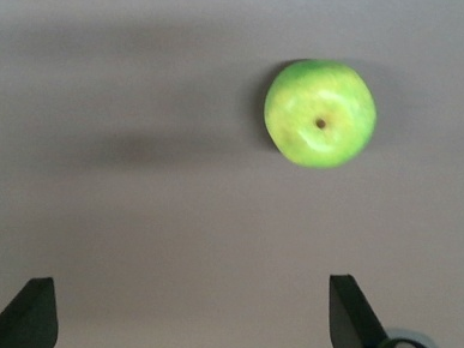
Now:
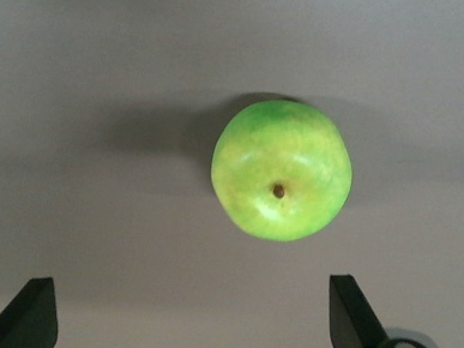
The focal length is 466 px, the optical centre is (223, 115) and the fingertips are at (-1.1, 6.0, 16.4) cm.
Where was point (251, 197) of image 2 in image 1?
[300, 130]
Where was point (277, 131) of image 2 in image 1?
[316, 75]
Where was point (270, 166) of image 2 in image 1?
[314, 103]
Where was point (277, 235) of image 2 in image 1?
[322, 161]
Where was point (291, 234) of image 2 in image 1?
[333, 158]
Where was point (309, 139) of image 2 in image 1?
[342, 80]
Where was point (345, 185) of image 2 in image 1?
[372, 116]
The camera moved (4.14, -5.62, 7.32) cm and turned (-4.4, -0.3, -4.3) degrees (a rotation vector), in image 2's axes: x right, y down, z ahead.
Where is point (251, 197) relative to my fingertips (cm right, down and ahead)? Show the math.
In image 1: (300, 130)
Lens distortion: small
Corrected for the turn = (300, 130) rotated by (4.4, 0.3, 4.3) degrees = (303, 100)
Parallax in y = 100 - 197 = -97 px
Pixels from centre = 100 - 115 = -15 px
Depth = (focal length * move down - pixels from centre * move ahead) / parallax = (466 * (-5.62) - (-15) * 7.32) / (-97) = (-2618.92 - (-109.8)) / (-97) = -2509.12 / (-97) = 25.9 cm
Right of the camera = (x - centre x) * depth / focal length = (251 - 223) * 25.9 / 466 = 1.6 cm
Down from the camera = (y - centre y) * depth / focal length = (197 - 115) * 25.9 / 466 = 4.6 cm
Offset = (right, down, depth) - fingertips = (1.6, 4.6, 25.9) - (-1.1, 6.0, 16.4) = (2.7, -1.4, 9.5) cm
Is that point where the fingertips would close? no
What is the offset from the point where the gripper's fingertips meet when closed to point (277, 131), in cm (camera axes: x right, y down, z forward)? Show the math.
In image 1: (316, 75)
Lens distortion: small
Corrected for the turn = (316, 75) rotated by (4.4, 0.3, 4.3) degrees = (324, 46)
Parallax in y = 46 - 131 = -85 px
Pixels from centre = 46 - 115 = -69 px
Depth = (focal length * move down - pixels from centre * move ahead) / parallax = (466 * (-5.62) - (-69) * 7.32) / (-85) = (-2618.92 - (-505.08)) / (-85) = -2113.84 / (-85) = 24.9 cm
Right of the camera = (x - centre x) * depth / focal length = (277 - 223) * 24.9 / 466 = 2.9 cm
Down from the camera = (y - centre y) * depth / focal length = (131 - 115) * 24.9 / 466 = 0.9 cm
Offset = (right, down, depth) - fingertips = (2.9, 0.9, 24.9) - (-1.1, 6.0, 16.4) = (4.0, -5.1, 8.5) cm
Is that point where the fingertips would close? no
